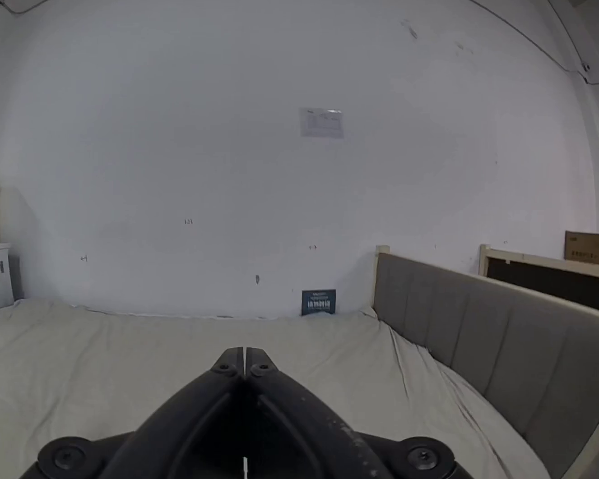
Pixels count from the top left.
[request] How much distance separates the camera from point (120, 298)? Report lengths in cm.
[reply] 109.4 centimeters
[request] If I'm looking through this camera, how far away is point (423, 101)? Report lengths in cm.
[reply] 133.3 centimeters
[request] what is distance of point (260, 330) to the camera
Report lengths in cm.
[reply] 100.0 centimeters
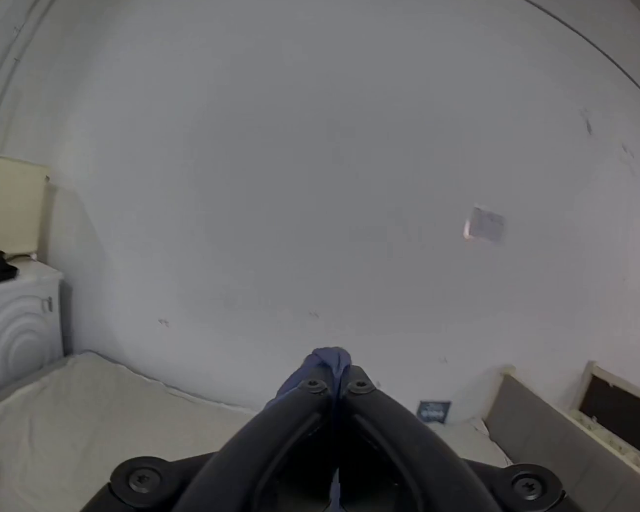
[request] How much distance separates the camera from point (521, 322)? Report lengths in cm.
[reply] 109.4 centimeters
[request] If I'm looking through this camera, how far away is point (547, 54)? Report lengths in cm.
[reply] 99.4 centimeters
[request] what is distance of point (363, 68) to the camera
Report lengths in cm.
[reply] 101.3 centimeters
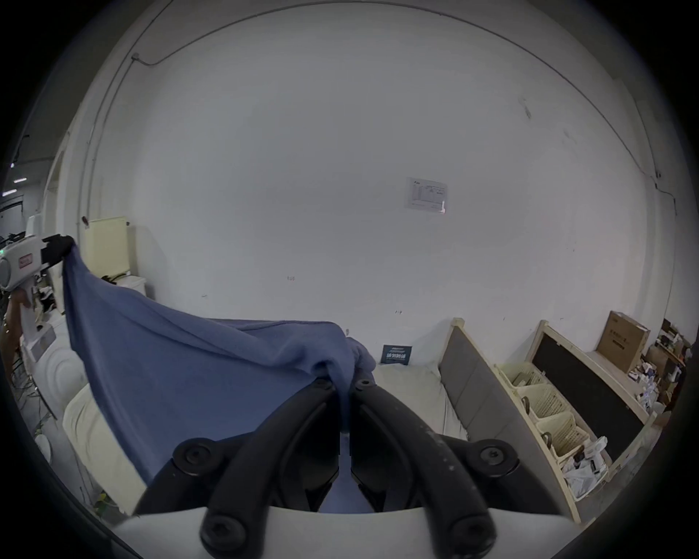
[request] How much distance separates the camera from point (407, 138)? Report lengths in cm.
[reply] 87.0 centimeters
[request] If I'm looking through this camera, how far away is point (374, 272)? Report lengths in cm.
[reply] 106.2 centimeters
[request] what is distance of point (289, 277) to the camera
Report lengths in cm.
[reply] 109.3 centimeters
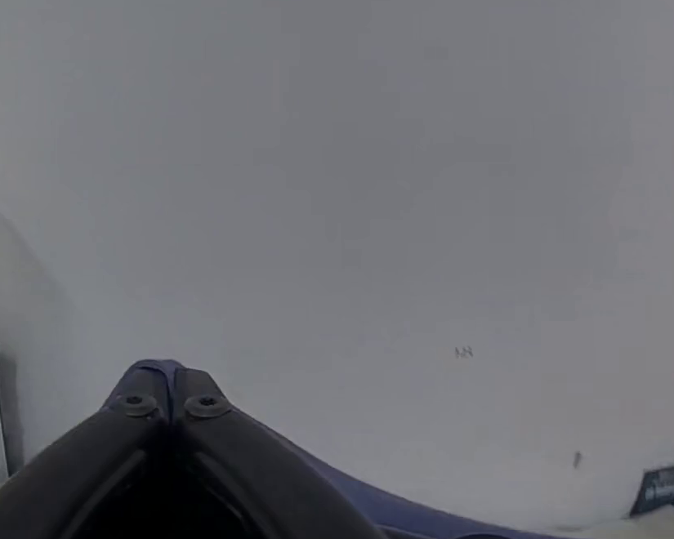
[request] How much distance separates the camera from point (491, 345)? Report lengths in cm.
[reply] 102.5 centimeters
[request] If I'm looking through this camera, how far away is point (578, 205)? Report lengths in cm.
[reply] 95.7 centimeters
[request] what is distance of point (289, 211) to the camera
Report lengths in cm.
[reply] 103.2 centimeters
